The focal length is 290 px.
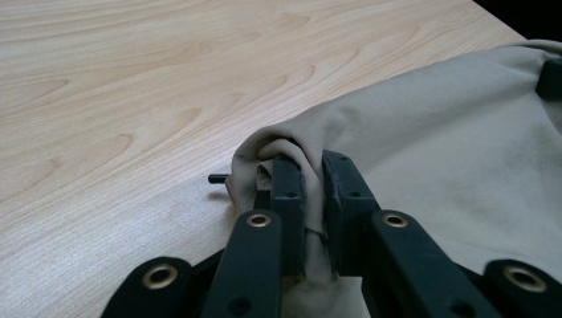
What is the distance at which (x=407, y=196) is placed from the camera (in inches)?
5.76

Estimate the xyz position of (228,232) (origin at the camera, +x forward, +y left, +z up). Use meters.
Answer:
(0.172, 0.031, -0.044)

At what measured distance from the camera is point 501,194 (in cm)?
17.9

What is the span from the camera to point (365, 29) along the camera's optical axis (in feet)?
1.056

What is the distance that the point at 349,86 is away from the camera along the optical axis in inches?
10.43

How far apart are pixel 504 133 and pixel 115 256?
23.3 centimetres

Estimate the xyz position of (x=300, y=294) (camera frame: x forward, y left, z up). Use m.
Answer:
(0.085, -0.006, -0.040)

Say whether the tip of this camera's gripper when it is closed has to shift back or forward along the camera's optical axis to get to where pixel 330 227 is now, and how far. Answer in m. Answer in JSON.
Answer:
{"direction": "back", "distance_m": 0.028}

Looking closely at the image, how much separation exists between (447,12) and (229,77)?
1.106ft

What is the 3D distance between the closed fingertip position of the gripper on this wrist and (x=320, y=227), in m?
0.027

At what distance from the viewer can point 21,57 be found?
204 millimetres

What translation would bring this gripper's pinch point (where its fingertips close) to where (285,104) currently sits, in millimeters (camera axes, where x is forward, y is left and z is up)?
(122, 6, 53)

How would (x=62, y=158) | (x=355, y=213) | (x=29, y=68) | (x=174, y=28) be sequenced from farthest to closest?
(x=174, y=28), (x=29, y=68), (x=62, y=158), (x=355, y=213)

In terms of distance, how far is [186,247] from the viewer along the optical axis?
0.163 meters

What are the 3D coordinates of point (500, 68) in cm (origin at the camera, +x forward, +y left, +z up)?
(16.6, -12.8, 5.3)

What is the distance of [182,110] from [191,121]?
0.46 inches

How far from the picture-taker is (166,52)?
0.778 ft

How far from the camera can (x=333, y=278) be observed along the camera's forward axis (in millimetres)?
88

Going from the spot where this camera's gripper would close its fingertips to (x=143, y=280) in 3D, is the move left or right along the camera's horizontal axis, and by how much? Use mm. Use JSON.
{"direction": "left", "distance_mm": 37}

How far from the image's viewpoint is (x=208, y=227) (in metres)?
0.171

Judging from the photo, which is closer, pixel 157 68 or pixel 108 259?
pixel 108 259

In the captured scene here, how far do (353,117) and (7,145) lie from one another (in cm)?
19.9

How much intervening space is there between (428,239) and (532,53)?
184 mm

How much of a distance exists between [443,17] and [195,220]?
0.407 metres

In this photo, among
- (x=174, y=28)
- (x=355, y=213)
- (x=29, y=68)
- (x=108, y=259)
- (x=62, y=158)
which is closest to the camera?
(x=355, y=213)

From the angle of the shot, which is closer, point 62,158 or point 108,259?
point 108,259

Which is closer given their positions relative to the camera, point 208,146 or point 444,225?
point 444,225
